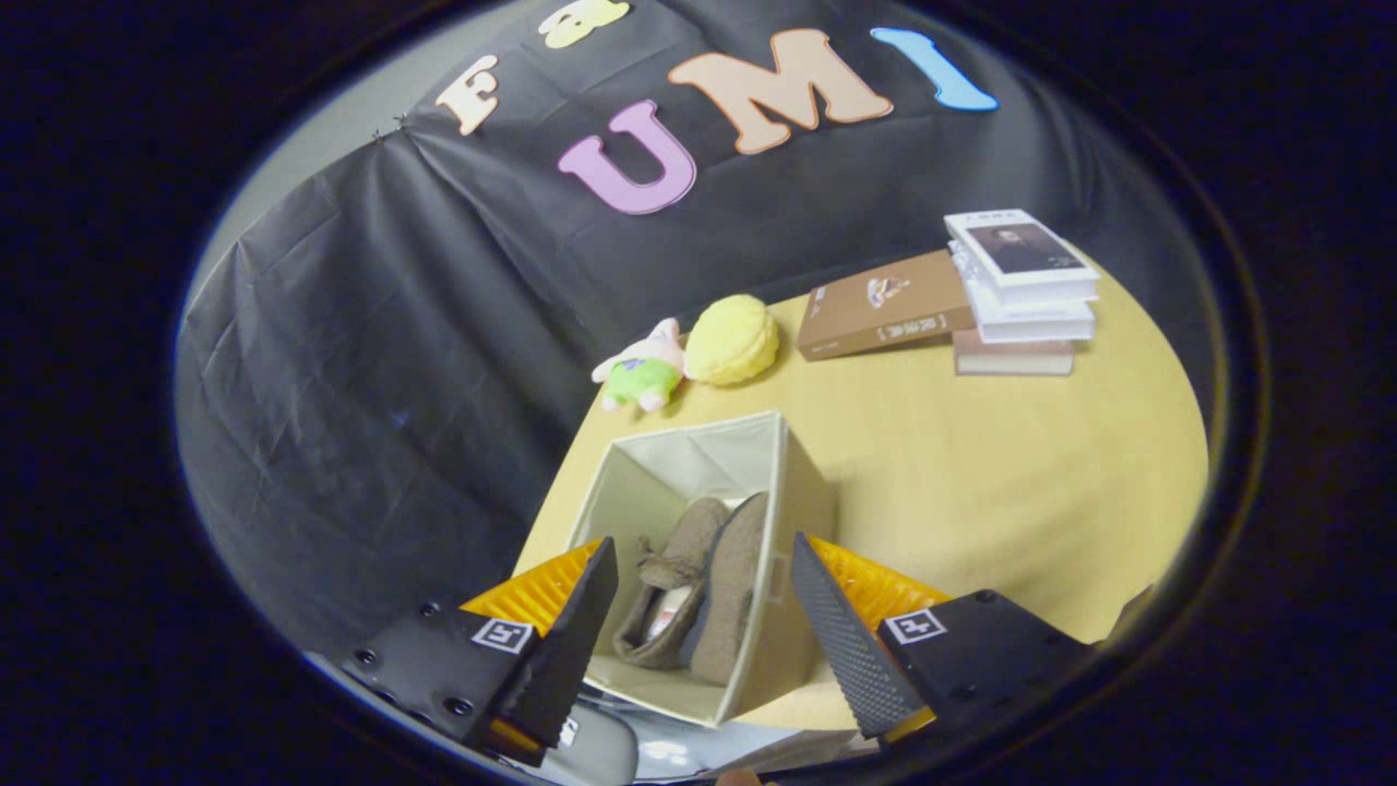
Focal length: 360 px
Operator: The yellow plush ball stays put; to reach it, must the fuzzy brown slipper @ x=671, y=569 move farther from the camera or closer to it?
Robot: farther
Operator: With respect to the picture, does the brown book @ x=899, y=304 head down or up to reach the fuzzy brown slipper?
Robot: down
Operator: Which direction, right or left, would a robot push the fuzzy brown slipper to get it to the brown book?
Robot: right
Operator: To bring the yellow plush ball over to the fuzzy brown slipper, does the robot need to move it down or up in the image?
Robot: down
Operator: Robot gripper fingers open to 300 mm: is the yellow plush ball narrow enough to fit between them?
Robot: Yes
